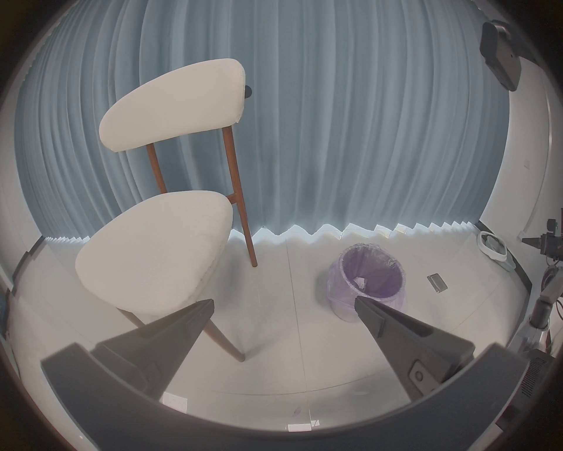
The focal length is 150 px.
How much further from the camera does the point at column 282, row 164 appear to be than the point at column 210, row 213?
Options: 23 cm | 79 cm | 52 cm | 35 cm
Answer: 35 cm
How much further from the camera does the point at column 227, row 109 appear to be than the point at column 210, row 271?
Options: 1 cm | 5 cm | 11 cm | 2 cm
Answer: 5 cm
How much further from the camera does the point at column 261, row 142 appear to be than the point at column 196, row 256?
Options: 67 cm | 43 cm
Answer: 43 cm
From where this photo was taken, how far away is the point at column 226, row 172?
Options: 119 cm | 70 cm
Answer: 70 cm
